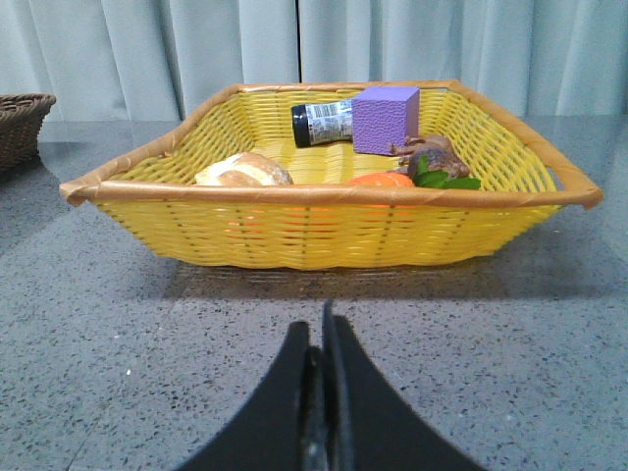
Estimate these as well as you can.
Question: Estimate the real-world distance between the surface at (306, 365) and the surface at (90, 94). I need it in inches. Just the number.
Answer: 31.5

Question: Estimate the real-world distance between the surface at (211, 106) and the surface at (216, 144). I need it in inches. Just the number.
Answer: 2.3

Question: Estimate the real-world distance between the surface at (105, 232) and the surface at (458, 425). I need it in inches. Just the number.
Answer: 12.3

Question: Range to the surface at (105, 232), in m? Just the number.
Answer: 0.401

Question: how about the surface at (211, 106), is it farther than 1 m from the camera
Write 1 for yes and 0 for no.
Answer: 0

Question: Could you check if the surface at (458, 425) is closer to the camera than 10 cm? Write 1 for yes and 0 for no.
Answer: 0

